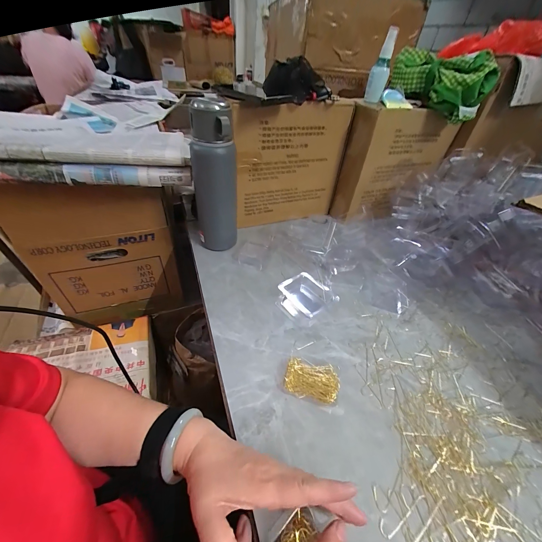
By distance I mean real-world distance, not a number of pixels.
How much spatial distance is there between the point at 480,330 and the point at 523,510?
0.848ft

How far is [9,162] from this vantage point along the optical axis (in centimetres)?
40.6

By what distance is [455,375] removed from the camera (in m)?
0.372

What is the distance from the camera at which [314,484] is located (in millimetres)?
206

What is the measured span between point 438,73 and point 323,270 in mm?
484

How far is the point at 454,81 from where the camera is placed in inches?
19.80

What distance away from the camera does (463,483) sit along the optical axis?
275 millimetres

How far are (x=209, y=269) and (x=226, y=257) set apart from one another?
0.050 meters

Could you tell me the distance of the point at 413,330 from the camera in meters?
0.432

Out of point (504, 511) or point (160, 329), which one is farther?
point (160, 329)

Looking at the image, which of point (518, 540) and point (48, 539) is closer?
point (48, 539)

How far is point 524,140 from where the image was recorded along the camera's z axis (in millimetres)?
638

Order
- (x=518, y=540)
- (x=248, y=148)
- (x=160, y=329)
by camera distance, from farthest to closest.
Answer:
1. (x=160, y=329)
2. (x=248, y=148)
3. (x=518, y=540)

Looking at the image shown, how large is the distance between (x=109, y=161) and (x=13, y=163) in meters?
0.142

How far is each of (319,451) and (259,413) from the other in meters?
0.082

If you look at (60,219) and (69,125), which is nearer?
(60,219)

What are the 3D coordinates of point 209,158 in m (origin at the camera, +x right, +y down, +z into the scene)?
(-0.110, -0.201, 0.438)

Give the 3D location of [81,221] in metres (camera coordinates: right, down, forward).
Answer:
(-0.427, -0.112, 0.554)

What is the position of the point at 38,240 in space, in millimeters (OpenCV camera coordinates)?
(-516, -68, 546)

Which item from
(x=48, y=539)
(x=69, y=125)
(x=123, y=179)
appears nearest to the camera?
(x=48, y=539)

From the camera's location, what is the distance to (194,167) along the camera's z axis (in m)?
0.473

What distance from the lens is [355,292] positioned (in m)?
0.490

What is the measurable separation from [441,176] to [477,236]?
17.4cm
